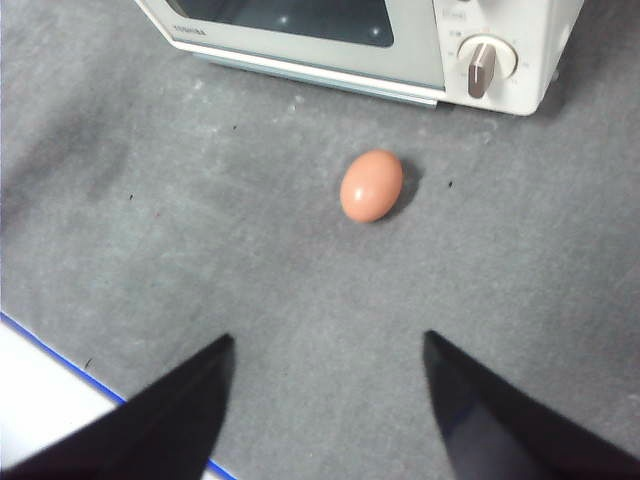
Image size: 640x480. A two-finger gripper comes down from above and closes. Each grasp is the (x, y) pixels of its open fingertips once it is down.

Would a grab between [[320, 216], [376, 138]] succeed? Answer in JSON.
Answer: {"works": false, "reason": "slips"}

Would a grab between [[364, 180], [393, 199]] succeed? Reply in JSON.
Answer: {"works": false, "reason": "too_narrow"}

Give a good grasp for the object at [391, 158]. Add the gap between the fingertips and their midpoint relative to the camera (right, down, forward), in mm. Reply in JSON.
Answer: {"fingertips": [[342, 170], [410, 220]], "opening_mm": 73, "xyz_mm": [36, -35, 349]}

